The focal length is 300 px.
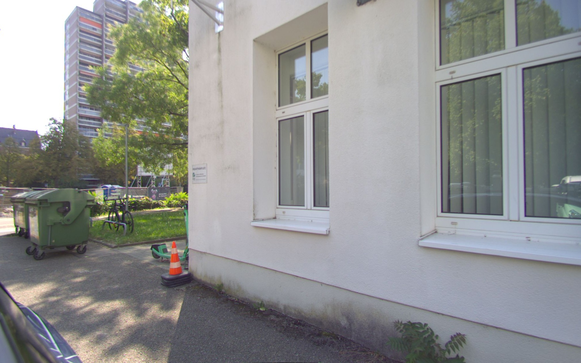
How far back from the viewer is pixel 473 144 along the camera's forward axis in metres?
2.87

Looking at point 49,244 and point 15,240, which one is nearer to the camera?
point 49,244

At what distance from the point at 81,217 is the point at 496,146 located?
761 cm

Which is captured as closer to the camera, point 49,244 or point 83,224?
point 49,244

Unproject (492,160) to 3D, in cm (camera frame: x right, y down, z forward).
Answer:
(196, -18, 287)

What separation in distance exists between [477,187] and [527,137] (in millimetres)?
752

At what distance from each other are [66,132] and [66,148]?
7.83 feet

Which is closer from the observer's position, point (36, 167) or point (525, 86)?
point (525, 86)

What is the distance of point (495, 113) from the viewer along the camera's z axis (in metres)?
2.85

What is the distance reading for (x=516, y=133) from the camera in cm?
233

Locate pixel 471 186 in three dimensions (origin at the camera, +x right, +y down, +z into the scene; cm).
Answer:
(178, 6, 289)

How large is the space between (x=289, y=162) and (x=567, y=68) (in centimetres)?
301

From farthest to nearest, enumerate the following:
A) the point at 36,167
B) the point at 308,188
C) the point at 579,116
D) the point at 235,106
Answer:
the point at 36,167
the point at 308,188
the point at 235,106
the point at 579,116

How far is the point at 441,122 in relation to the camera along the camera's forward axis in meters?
2.64

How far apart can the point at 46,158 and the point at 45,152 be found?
1.39m

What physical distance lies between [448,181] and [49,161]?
200 ft

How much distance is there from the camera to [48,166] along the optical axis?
4475 centimetres

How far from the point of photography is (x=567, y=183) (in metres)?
2.47

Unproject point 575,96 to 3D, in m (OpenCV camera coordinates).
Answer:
(2.38, -0.67, 2.48)

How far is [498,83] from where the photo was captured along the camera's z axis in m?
2.84

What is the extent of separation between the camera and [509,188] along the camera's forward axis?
7.70 feet

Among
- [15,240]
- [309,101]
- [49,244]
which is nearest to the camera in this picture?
[309,101]

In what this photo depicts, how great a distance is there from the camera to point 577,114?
246cm
